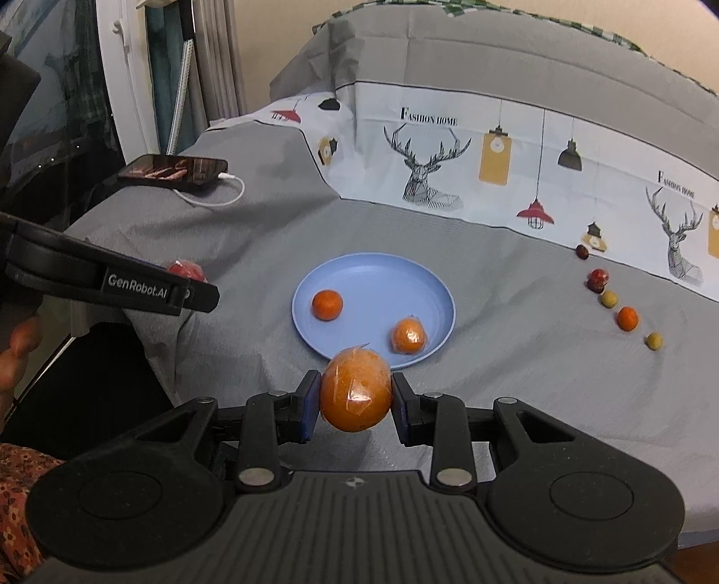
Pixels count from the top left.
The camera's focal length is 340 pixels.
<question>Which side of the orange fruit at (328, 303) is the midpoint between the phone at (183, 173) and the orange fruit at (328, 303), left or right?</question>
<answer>left</answer>
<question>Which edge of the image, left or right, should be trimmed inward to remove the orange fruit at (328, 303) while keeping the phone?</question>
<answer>right</answer>
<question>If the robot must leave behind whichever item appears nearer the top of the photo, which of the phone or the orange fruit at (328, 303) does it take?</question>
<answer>the orange fruit</answer>
